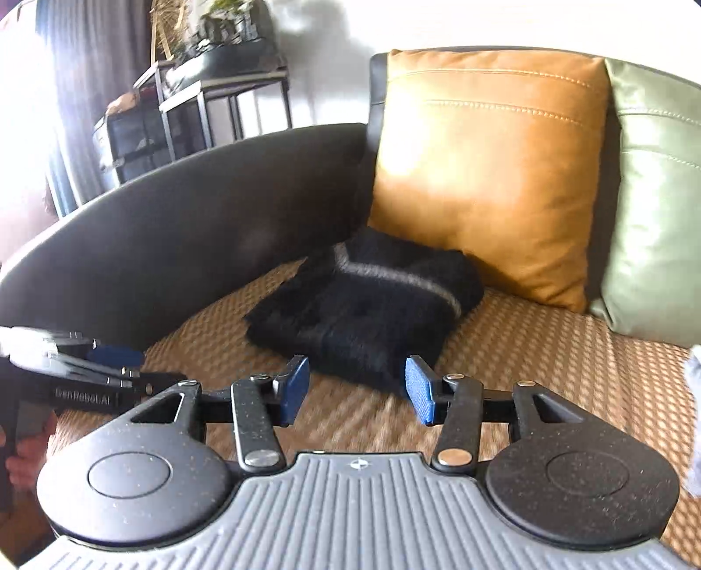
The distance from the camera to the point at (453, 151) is 42.4 cm.
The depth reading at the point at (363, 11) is 59.3 cm.
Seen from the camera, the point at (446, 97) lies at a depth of 41.2 cm.
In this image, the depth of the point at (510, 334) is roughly 40.8 cm.
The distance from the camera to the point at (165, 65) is 79.6 cm.
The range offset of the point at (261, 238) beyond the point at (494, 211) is 18.1 cm.
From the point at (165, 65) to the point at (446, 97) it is 104.9 cm.
